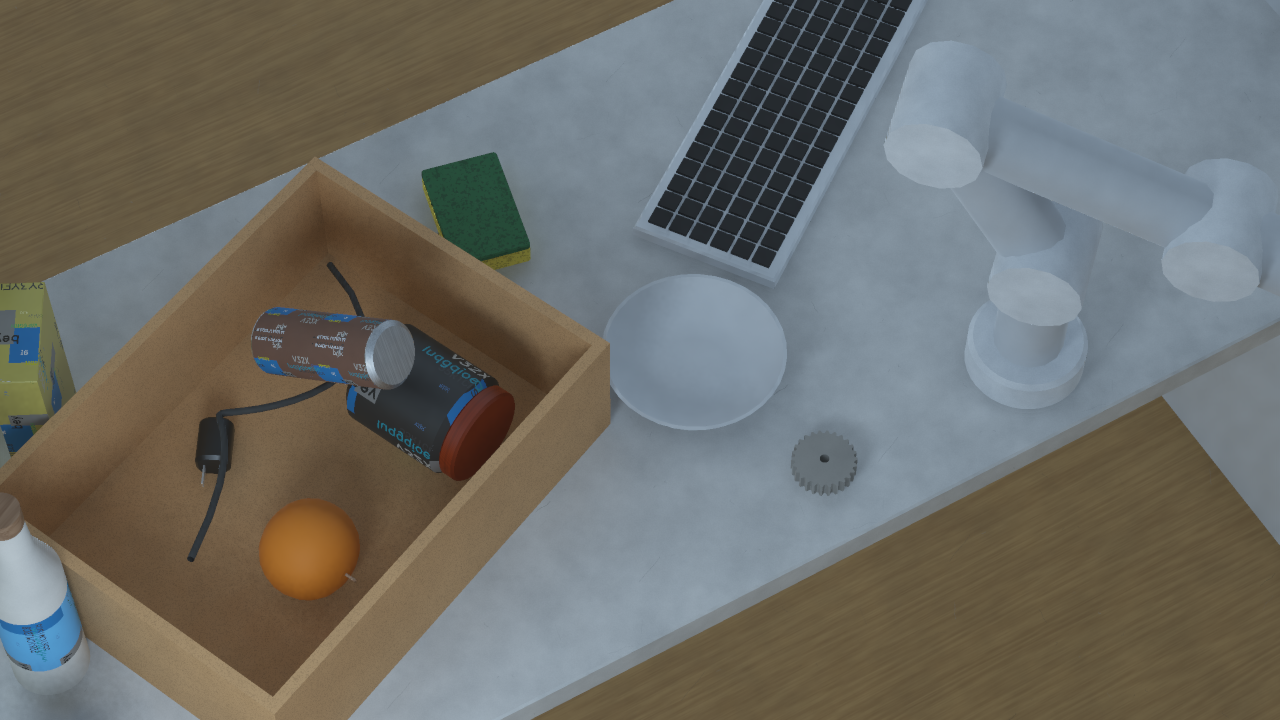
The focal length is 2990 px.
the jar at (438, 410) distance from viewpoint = 2.3 m
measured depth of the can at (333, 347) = 2.3 m
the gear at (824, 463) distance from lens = 2.4 m
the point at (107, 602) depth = 2.2 m
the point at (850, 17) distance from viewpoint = 2.6 m
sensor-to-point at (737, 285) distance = 2.5 m
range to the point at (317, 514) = 2.3 m
